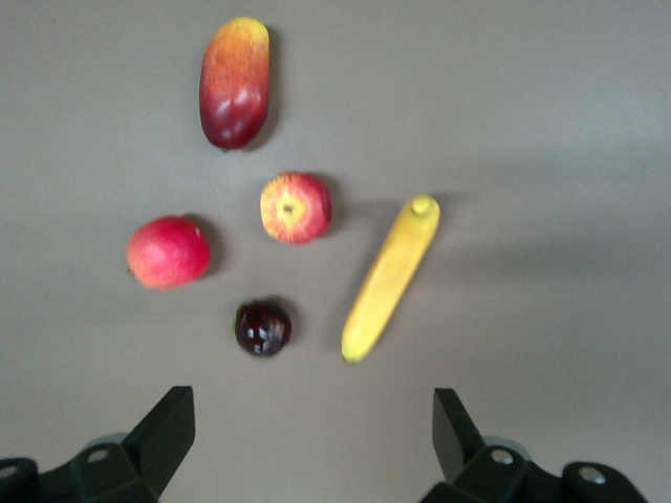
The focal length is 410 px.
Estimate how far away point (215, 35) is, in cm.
37.2
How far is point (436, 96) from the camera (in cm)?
39.8
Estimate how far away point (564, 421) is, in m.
0.45
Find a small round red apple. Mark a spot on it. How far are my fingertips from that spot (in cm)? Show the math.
Where the fingertips would meet: pixel (313, 409), depth: about 16.4 cm
Small round red apple: pixel (169, 248), depth: about 39.5 cm
Forward = object depth - fingertip depth = 39.5 - 16.4 = 23.1 cm
Right of the fingertips: about -15.5 cm
Down from the fingertips: about -6.9 cm
Straight-line distance = sqrt(forward^2 + right^2 + down^2) = sqrt(23.1^2 + (-15.5)^2 + (-6.9)^2) = 28.7 cm
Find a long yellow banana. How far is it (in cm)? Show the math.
Pixel: (411, 235)
Edge pixels: (370, 269), (405, 288)
Span in the image = sqrt((405 - 370)^2 + (288 - 269)^2) = 40 px
Physical span: about 3.9 cm
Depth = focal length * physical span / span in the image = 410 * 3.9 / 40 = 40.0 cm
